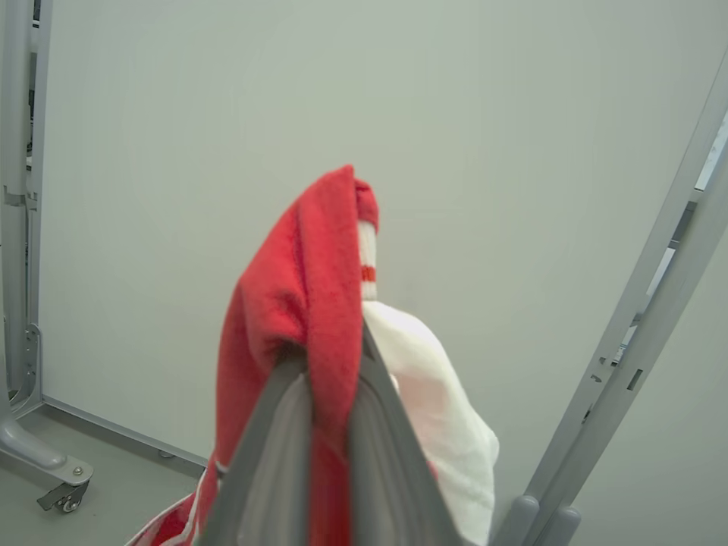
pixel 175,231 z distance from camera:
0.59 meters.
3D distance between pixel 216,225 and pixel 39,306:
0.43 meters.
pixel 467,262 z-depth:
0.56 meters.
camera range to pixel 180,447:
0.68 meters.
